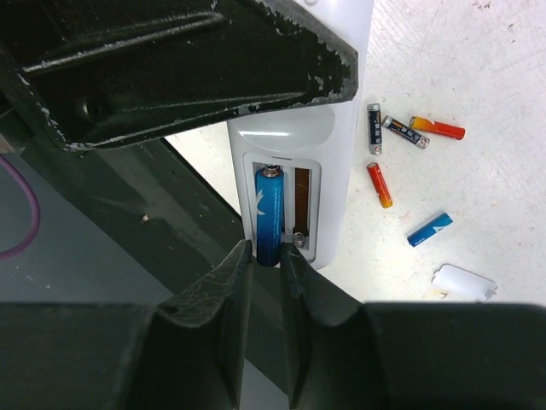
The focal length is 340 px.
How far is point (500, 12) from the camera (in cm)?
24.3
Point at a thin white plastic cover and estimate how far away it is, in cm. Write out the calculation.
Location: (454, 279)
Opposite edges: (435, 272), (493, 294)
Size in the image = sqrt((493 - 435)^2 + (294 - 272)^2) = 62 px
True size ≈ 6.4 cm
Depth = focal length * true size / size in the image = 340 * 6.4 / 62 = 35.1 cm
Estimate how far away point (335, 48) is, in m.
0.077
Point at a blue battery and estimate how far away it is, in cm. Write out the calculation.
Location: (444, 219)
Opposite edges: (410, 243), (449, 217)
Size in the image = sqrt((449 - 410)^2 + (243 - 217)^2) = 47 px
True size ≈ 4.2 cm
Depth = focal length * true size / size in the image = 340 * 4.2 / 47 = 30.4 cm
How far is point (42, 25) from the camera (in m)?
0.080
